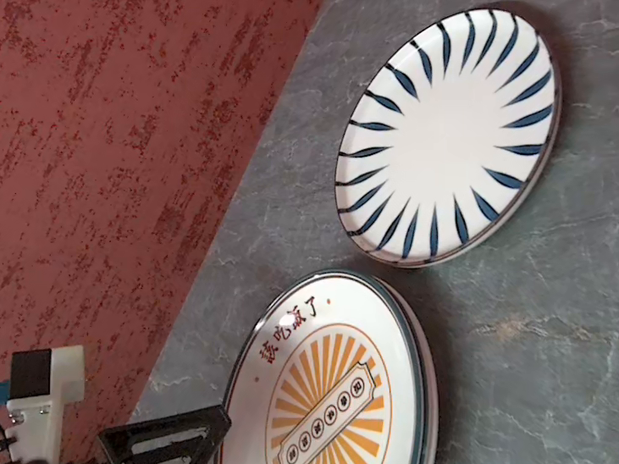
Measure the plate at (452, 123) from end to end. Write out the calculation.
Actual size ≈ 19.8 cm
Edges: (376, 258), (520, 18)
Size in pixels = √((520 − 376)² + (258 − 18)²) = 280 px
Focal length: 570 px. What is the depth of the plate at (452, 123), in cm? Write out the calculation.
Distance from the camera = focal length × actual size ÷ size in pixels = 570 × 19.8 ÷ 280 = 40.3 cm
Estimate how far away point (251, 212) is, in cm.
62.0
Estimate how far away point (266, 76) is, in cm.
72.7
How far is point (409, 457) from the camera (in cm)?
32.9
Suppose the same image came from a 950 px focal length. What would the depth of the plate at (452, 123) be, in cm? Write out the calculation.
Distance from the camera = focal length × actual size ÷ size in pixels = 950 × 19.8 ÷ 280 = 67.2 cm
